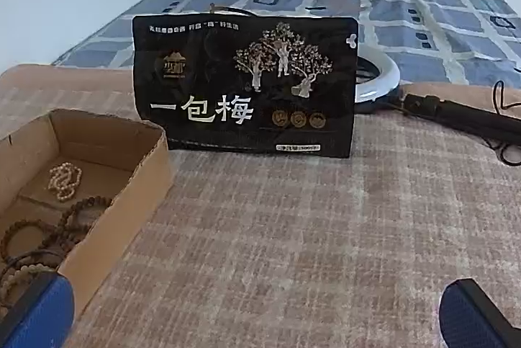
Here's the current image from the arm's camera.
The black snack bag seen at x=234, y=83 is the target; the vertical direction the shallow cardboard box seen at x=123, y=157 needs to travel in the image is up.
With respect to the black snack bag seen at x=234, y=83, the shallow cardboard box seen at x=123, y=157 is positioned to the left in the frame.
